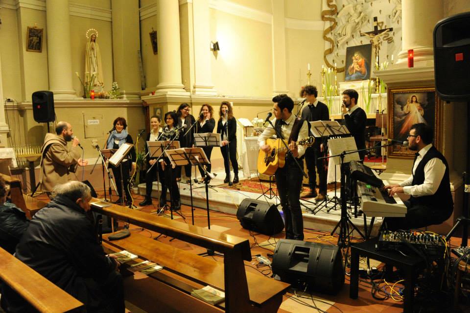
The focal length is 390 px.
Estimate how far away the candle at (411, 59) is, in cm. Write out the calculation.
Edges: (410, 49), (410, 67)
Actual span ≈ 26.0 cm
Span in pixels = 67 - 49 = 18 px
Depth = focal length · actual span / span in pixels = 390 · 26.0 / 18 = 563.3 cm
